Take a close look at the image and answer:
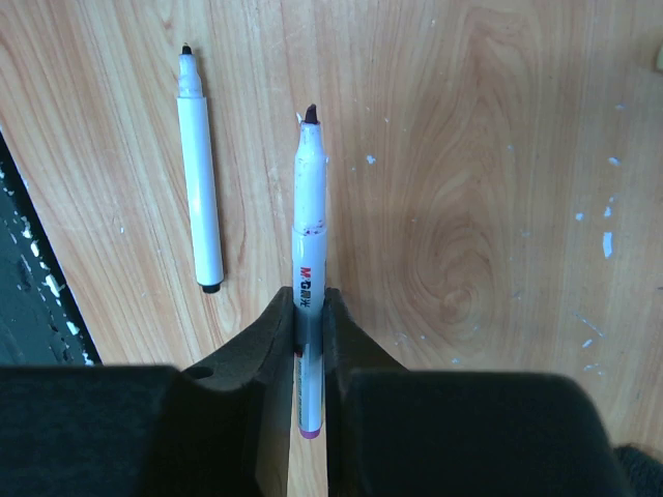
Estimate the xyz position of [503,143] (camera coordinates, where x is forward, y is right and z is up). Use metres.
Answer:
(0.119, 0.052, 0.030)

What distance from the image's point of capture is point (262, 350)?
3.44 inches

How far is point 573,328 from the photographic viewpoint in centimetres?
13.9

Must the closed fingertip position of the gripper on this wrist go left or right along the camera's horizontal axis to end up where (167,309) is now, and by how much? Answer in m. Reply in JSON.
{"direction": "left", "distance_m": 0.063}

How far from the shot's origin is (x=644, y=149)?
11.2 cm

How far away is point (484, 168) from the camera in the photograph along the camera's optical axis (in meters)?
0.123

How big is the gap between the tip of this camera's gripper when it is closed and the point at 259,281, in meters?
0.023

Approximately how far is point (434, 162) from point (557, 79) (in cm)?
3.9

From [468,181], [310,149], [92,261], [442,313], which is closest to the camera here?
[310,149]

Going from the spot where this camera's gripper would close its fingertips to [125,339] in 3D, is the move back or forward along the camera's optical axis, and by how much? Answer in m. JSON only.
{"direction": "forward", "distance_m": 0.037}

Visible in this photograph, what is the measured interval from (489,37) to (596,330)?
0.338ft

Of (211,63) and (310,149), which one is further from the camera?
(211,63)

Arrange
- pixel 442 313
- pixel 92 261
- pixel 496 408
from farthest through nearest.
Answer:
pixel 92 261, pixel 442 313, pixel 496 408

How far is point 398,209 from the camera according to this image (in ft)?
0.439

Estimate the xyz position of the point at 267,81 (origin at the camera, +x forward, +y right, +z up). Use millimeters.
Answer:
(124, -19, 51)

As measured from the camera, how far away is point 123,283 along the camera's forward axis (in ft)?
0.563

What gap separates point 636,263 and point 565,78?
63mm

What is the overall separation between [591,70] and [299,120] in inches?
3.24

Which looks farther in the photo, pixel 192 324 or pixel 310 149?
pixel 192 324

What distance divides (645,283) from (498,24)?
9.3 centimetres

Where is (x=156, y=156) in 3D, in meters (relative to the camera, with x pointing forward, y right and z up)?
(0.143, -0.061, 0.032)

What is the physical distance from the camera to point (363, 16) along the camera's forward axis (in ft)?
0.367

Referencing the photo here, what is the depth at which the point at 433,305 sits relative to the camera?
14.6 centimetres

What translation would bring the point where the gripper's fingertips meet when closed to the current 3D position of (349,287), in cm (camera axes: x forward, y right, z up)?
(0.1, 1.4, 0.4)

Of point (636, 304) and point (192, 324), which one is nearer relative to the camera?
point (636, 304)

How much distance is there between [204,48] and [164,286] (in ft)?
0.310

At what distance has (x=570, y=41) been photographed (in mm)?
105
